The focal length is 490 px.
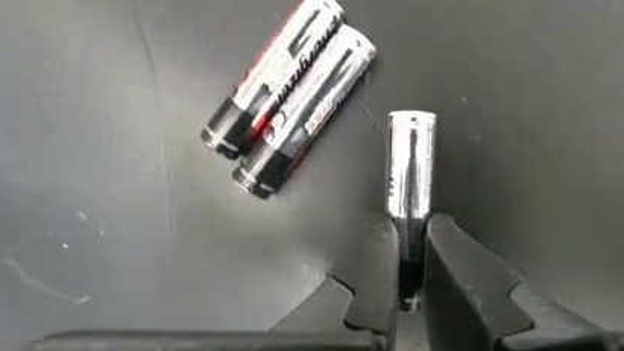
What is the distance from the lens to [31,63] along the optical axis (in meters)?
0.134

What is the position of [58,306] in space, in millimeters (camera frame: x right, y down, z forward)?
(-65, 34, 135)

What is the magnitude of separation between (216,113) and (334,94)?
0.093ft

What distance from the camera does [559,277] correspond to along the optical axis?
11.3 cm

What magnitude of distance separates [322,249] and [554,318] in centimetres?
6.8

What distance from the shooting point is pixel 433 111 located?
116 mm

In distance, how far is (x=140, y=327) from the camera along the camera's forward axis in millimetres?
131

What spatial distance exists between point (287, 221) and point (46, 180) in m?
0.064

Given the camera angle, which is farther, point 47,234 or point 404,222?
point 47,234

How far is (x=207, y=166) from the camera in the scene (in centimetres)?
12.6

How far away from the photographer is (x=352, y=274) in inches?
3.00

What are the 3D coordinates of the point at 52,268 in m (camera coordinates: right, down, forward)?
(-0.066, 0.024, 0.135)

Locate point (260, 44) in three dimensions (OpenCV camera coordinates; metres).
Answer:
(-0.012, -0.032, 0.123)

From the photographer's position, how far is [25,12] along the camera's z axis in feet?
0.438

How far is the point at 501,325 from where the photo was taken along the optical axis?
0.194ft

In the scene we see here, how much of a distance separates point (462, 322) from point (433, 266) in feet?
0.051

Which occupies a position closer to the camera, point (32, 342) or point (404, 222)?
point (404, 222)

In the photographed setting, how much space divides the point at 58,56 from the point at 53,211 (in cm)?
4.0

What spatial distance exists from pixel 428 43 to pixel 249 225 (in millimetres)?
63

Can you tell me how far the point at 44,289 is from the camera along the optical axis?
13.6cm
